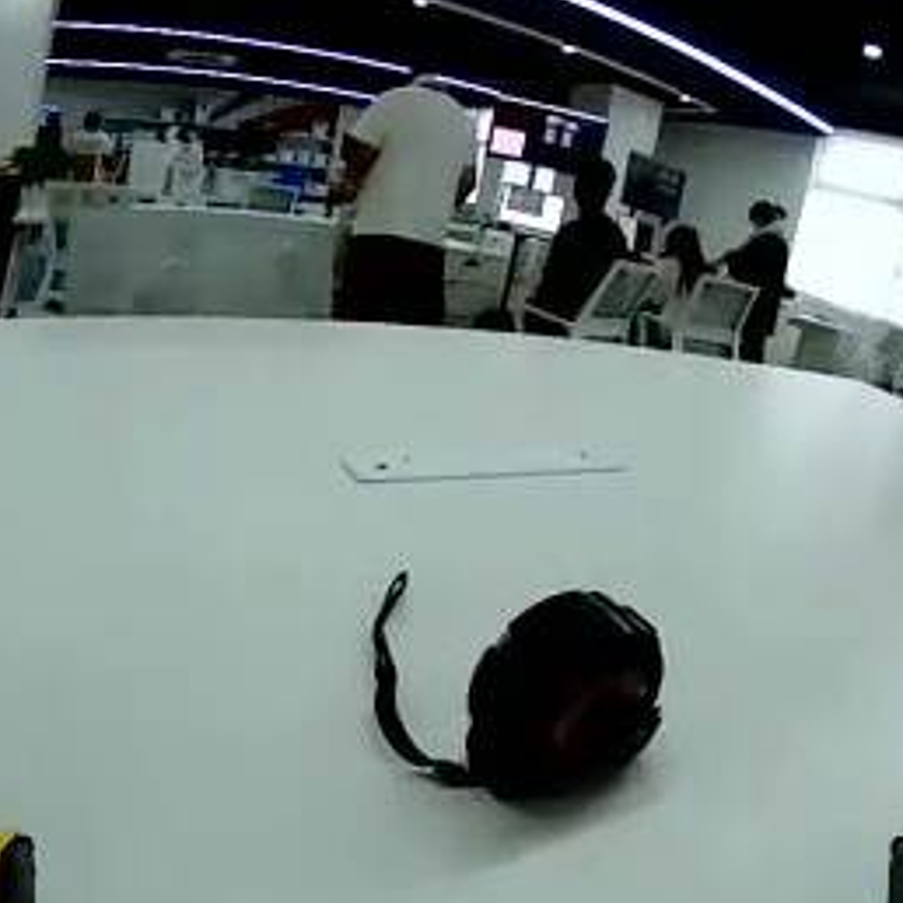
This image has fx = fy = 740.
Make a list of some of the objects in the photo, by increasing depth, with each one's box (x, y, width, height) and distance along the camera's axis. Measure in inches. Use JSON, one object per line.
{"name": "black tape measure", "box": [371, 570, 294, 232], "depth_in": 11.3}
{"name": "white office chair", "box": [522, 259, 132, 84], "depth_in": 129.0}
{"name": "computer monitor", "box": [497, 186, 67, 48], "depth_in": 152.4}
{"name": "white office chair", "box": [648, 276, 112, 84], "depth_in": 154.5}
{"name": "computer monitor", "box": [620, 150, 66, 70], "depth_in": 179.1}

